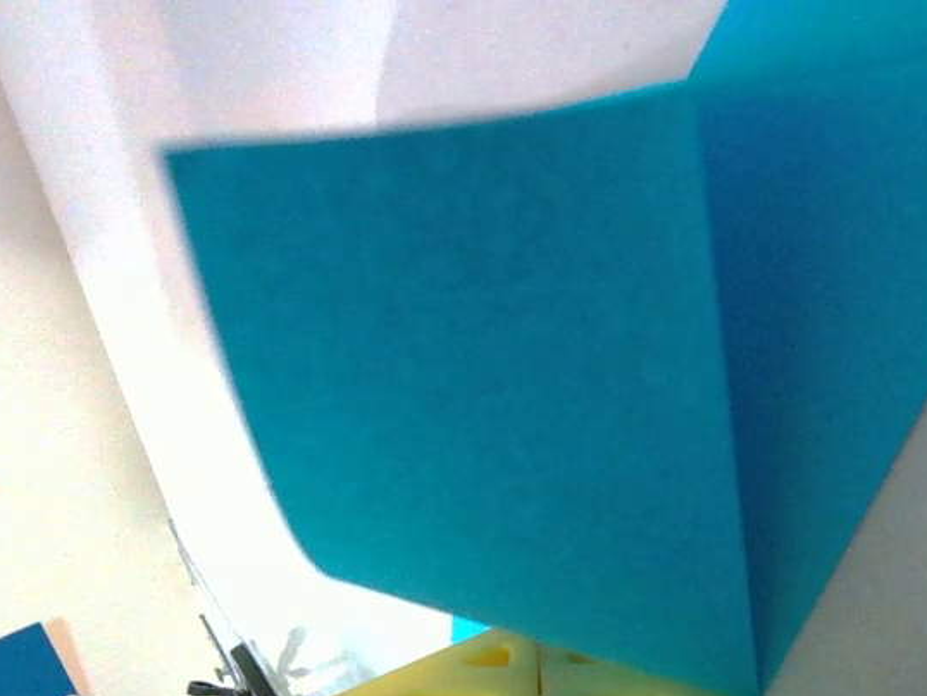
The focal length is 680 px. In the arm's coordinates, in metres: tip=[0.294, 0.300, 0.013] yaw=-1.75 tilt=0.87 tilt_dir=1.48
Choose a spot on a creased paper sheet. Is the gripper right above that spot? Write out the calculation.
Creased paper sheet: at (502, 379)
Going straight down, the gripper lands at: (565, 639)
Gap right in the picture: about 0.009 m (measured parallel to the ground, though from here the point appears left of the landing spot)
Gap up in the picture: about 0.051 m
Picture right, in the arm's axes = (cos(yaw), sin(yaw)) = (cos(-1.75), sin(-1.75)) = (-0.178, -0.984)
Picture up, in the arm's axes = (-sin(yaw), cos(yaw)) = (0.984, -0.178)
Move = gap right * picture right + gap up * picture up = 0.009 * (-0.178, -0.984) + 0.051 * (0.984, -0.178) = (0.049, -0.018) m
Target = tip + move = (0.294, 0.300) + (0.049, -0.018) = (0.343, 0.282) m
Distance to move = sqrt(0.049^2 + (-0.018)^2) = 0.052 m
Lined up (within 0.02 m)? 0.052 >= 0.02, so no
